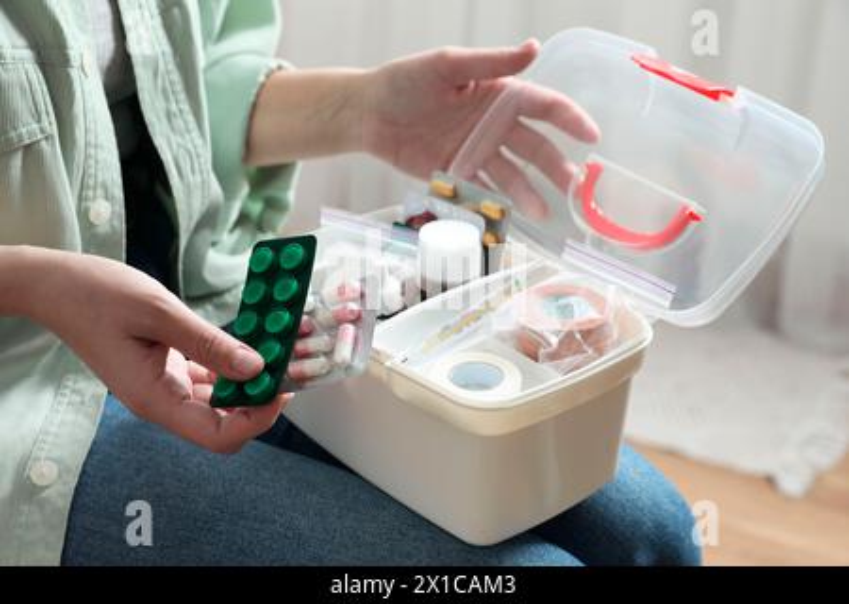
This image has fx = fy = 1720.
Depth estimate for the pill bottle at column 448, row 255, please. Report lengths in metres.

1.069 metres.

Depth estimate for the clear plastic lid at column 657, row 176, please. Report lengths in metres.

1.196 metres.

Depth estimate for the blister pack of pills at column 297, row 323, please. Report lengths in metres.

0.990 metres.

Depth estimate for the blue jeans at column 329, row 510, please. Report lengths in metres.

1.036 metres.

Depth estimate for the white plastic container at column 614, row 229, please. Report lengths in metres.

1.163 metres.

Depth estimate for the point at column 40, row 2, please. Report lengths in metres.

1.044 metres.

